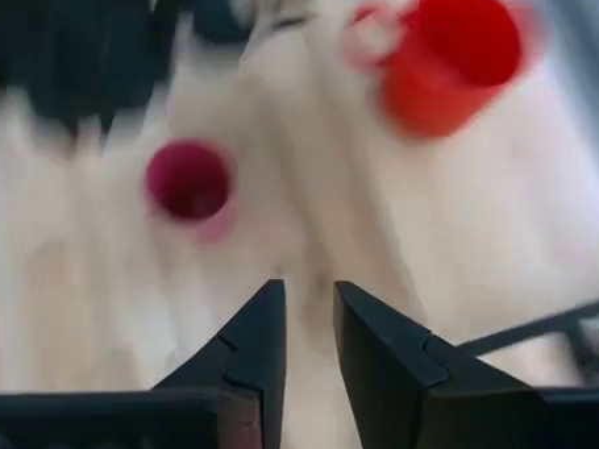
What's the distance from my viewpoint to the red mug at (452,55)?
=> 34.0 cm
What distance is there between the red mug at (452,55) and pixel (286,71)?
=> 23.7 cm
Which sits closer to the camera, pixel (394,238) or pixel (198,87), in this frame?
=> pixel (394,238)
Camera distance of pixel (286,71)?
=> 52.7 cm
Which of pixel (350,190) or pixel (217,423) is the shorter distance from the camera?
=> pixel (217,423)
